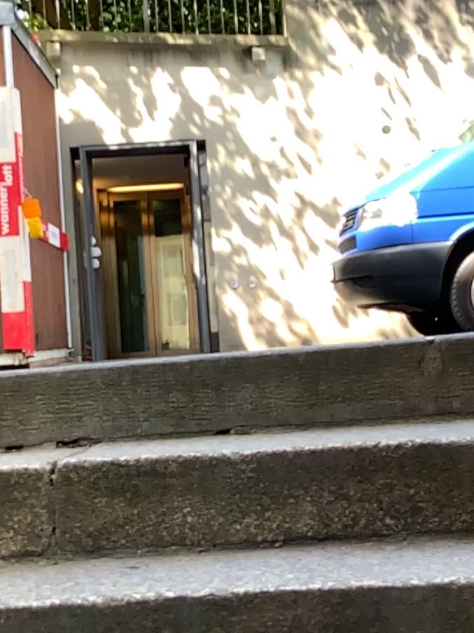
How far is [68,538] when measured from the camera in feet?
6.42

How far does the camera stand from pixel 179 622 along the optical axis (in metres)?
1.64

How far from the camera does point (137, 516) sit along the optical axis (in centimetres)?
195

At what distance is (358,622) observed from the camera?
1.60m

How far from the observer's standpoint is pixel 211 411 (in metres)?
2.26

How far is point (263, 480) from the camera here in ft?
6.32

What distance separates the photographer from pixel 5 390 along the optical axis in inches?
91.8

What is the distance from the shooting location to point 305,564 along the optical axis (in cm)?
173

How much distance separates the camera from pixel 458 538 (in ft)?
6.09
